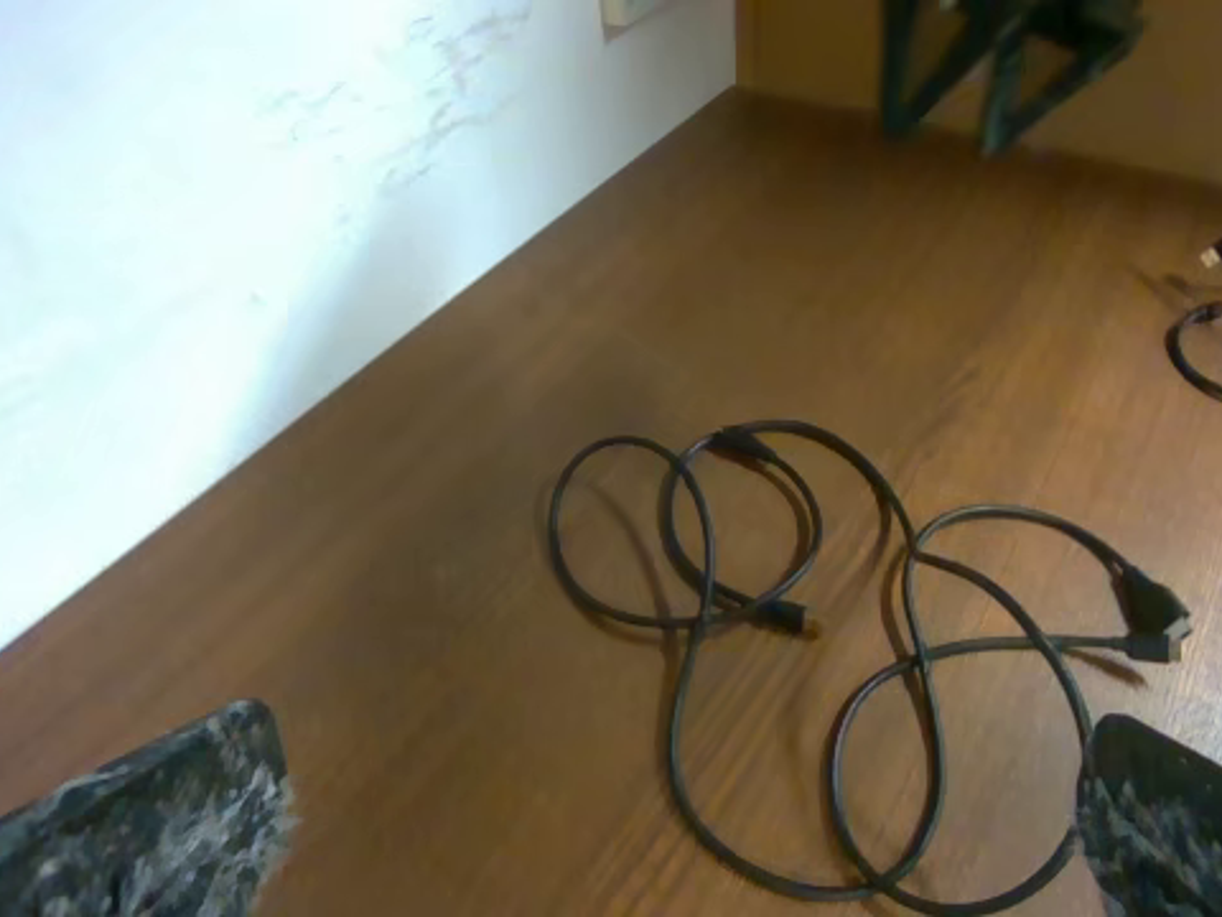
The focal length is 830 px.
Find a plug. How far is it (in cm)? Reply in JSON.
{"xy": [1157, 612], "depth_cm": 45.7}
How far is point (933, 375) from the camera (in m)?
0.616
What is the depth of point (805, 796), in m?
0.408
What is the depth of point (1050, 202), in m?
0.776
